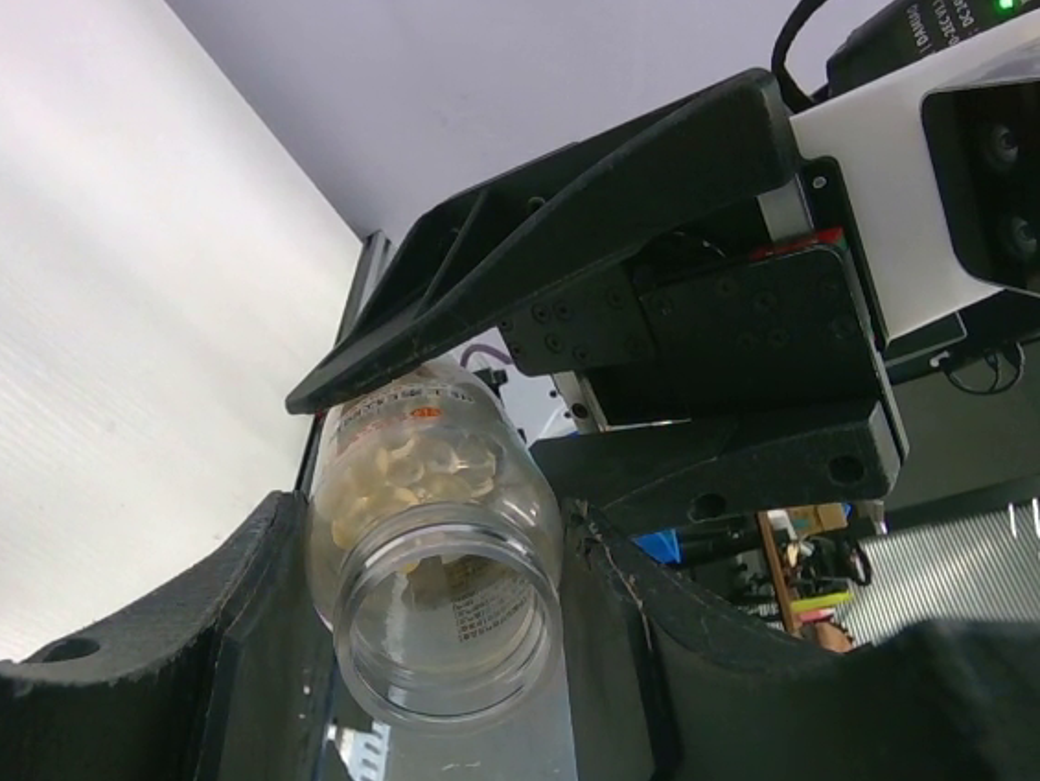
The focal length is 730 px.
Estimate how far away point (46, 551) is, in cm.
36.0
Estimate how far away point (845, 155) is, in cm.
15.3
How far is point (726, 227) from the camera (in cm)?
17.6
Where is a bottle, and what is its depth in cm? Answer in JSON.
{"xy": [433, 512], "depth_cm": 11.1}
